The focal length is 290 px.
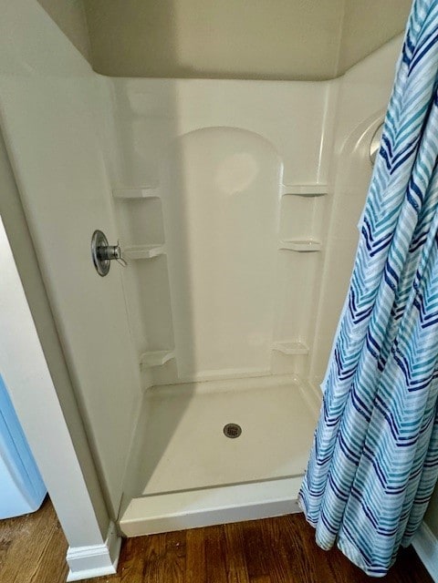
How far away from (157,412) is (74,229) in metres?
1.07

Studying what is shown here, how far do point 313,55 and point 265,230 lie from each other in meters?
0.71

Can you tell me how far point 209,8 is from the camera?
1.09 metres

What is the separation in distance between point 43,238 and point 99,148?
2.04 feet

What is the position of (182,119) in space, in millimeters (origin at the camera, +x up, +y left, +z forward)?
(678, 146, 1150)

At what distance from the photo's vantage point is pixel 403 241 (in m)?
0.54

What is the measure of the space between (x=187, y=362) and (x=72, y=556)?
863mm

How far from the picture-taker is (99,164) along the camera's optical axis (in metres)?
1.03

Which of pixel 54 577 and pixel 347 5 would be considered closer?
pixel 54 577

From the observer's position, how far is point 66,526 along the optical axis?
2.72 feet

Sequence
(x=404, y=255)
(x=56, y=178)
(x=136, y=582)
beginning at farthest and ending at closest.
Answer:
(x=136, y=582)
(x=56, y=178)
(x=404, y=255)

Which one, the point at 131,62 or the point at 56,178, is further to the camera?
the point at 131,62

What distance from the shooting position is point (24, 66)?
0.55 metres

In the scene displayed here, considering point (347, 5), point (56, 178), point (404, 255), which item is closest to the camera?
point (404, 255)

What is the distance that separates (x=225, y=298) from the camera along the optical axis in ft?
4.89

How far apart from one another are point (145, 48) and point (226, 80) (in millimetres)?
331

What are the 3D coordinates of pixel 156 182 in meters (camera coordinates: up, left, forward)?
(0.46, 0.27, 1.24)

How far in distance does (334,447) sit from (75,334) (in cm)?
74

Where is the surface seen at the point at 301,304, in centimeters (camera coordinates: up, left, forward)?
(-7, -44, 154)

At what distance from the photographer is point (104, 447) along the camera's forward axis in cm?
87

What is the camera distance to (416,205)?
0.52 metres

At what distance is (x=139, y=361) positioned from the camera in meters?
1.50
